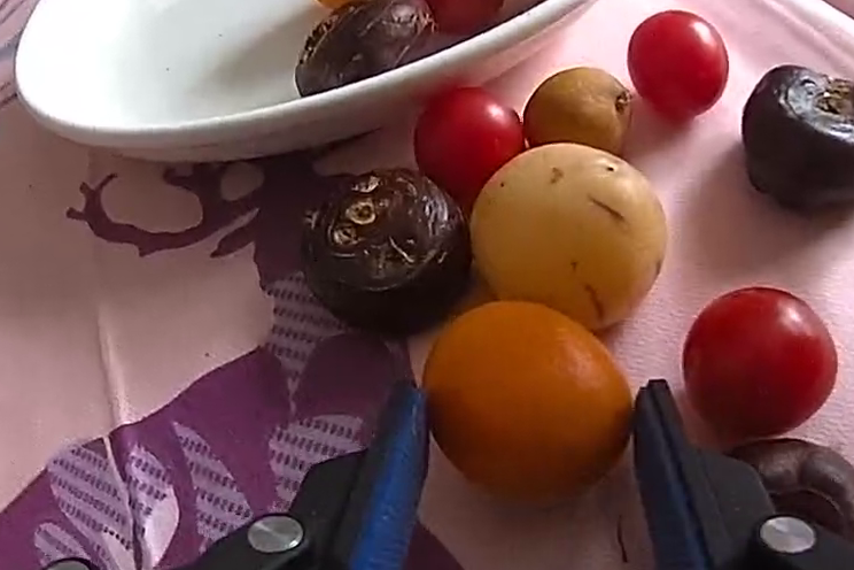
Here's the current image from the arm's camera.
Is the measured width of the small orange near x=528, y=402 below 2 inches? Yes.
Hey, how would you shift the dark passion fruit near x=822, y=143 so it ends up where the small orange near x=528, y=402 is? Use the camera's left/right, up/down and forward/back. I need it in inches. left: 2.8, down: 2.0, back: 1.8
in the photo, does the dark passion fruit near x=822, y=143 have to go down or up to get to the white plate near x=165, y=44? up
